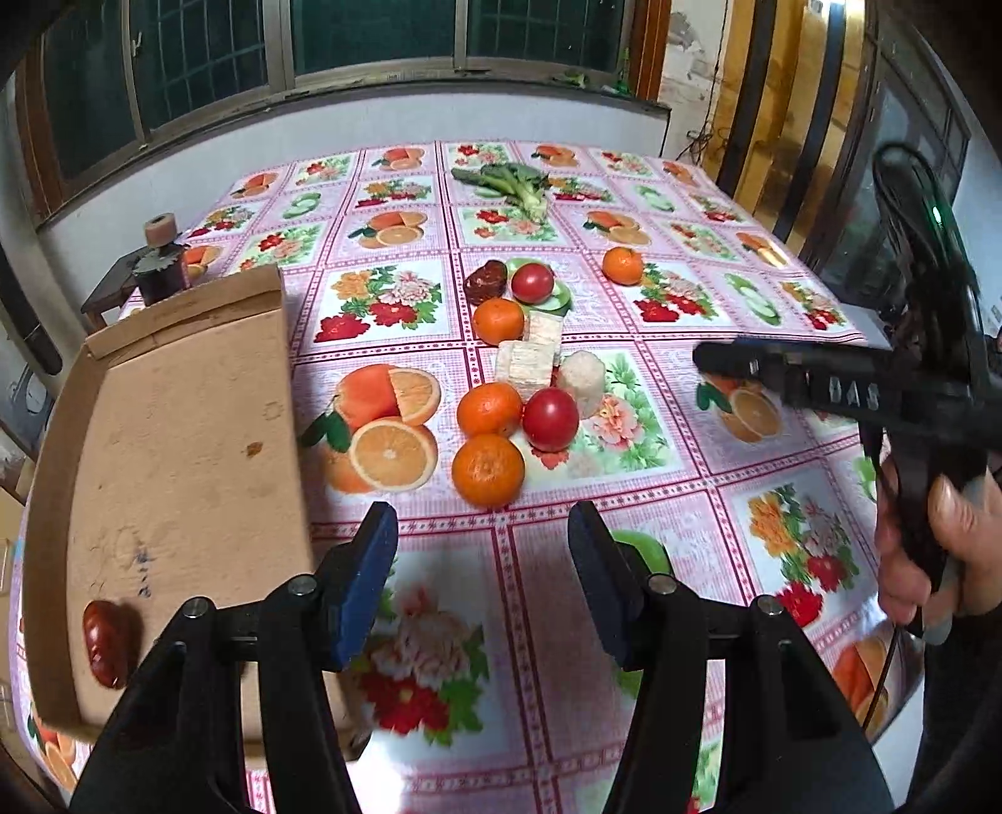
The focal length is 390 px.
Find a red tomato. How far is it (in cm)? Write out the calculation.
Pixel: (550, 418)
Edge pixels: (550, 387), (550, 453)
Span in pixels = 453 - 387 = 66 px
True span ~ 3.3 cm
Depth = focal length * true span / span in pixels = 390 * 3.3 / 66 = 19.5 cm
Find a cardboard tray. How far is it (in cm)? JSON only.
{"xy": [175, 433], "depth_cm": 18.9}
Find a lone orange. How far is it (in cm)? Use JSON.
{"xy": [623, 267], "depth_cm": 29.2}
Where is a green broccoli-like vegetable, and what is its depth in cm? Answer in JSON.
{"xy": [513, 186], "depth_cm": 39.4}
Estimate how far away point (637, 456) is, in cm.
20.4
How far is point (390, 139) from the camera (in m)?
1.038
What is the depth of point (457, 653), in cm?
13.9
